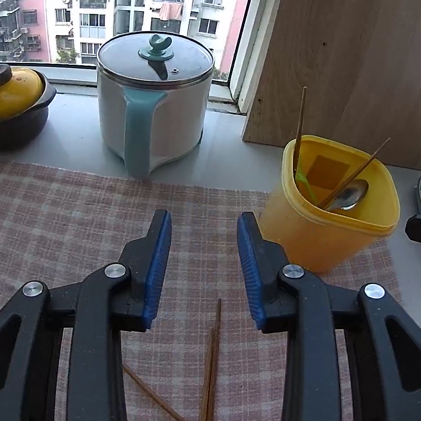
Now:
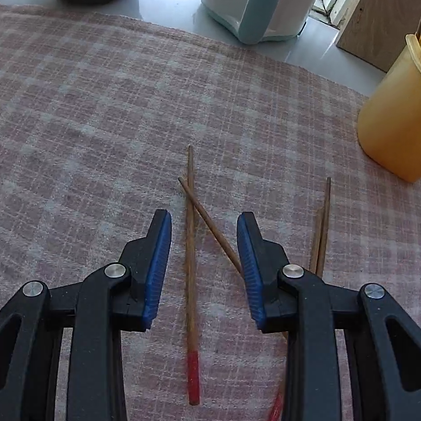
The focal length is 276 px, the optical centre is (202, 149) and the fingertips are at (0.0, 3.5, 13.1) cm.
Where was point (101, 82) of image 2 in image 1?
[22, 240]
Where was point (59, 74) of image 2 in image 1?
out of view
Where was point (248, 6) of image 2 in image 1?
[125, 149]
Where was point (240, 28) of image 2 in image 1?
[127, 166]
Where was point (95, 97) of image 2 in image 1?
[20, 255]
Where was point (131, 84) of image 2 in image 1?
[45, 240]
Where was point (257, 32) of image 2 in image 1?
[143, 168]
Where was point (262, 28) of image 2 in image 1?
[145, 164]
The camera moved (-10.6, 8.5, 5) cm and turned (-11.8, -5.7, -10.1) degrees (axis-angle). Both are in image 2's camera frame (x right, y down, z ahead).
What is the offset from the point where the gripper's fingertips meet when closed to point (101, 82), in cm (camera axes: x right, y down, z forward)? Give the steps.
Same point in image 1: (22, 240)
Lens distortion: too large to triangulate
Estimated depth ≈ 27.0 cm
Right of the camera ≈ -10.7 cm
Down from the camera ≈ -7.0 cm
Offset = (right, down, depth) − fingertips = (-10.7, -7.0, 27.0) − (0.0, 3.5, 13.1) = (-10.7, -10.5, 13.9) cm
Between the fingers? no
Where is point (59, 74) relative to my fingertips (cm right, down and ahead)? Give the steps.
Same point in image 1: out of view, so can't triangulate
Estimated depth ≈ 26.6 cm
Right of the camera ≈ -15.8 cm
Down from the camera ≈ -8.3 cm
Offset = (right, down, depth) − fingertips = (-15.8, -8.3, 26.6) − (0.0, 3.5, 13.1) = (-15.8, -11.8, 13.5) cm
Between the fingers? no
